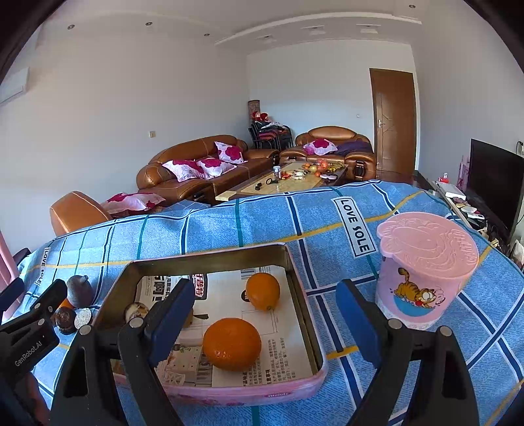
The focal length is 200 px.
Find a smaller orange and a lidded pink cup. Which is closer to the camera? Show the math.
Smaller orange: at (263, 291), depth ≈ 18.1 cm
Lidded pink cup: at (426, 269), depth ≈ 10.5 cm
Depths: 10.5 < 18.1
Closer to the camera: lidded pink cup
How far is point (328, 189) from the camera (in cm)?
30.9
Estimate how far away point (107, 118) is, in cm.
153.7
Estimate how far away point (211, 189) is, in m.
2.03
